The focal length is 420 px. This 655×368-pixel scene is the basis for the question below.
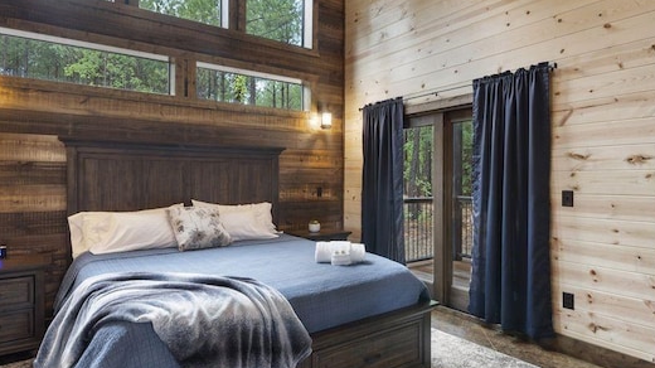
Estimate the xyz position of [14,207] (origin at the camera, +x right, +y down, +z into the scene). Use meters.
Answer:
(-2.49, 0.19, 3.26)

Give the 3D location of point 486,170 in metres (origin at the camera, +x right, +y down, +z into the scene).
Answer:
(1.38, -0.11, 3.61)

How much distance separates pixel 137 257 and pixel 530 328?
3.05 m

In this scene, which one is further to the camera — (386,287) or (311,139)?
(311,139)

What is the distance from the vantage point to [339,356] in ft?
7.72

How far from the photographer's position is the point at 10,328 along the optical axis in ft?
9.24

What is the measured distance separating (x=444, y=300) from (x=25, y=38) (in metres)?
4.45

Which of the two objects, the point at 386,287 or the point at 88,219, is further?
the point at 88,219

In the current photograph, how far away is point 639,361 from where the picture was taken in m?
2.79

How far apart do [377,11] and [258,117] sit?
6.12 ft

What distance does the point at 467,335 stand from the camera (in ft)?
11.4

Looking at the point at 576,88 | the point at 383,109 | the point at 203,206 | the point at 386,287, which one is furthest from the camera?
the point at 383,109

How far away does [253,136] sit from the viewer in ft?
14.9

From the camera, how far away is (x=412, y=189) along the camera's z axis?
4.59 m

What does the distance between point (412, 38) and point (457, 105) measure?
0.95 meters

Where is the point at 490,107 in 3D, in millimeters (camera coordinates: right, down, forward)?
(1399, -654, 3593)

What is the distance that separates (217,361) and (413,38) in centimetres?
370

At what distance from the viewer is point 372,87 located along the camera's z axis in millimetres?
4921

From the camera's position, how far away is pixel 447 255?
4201mm

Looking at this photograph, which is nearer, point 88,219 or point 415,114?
point 88,219

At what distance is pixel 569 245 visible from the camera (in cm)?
316

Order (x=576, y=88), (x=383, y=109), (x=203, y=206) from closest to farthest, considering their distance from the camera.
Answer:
(x=576, y=88)
(x=203, y=206)
(x=383, y=109)

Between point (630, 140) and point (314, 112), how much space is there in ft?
10.4
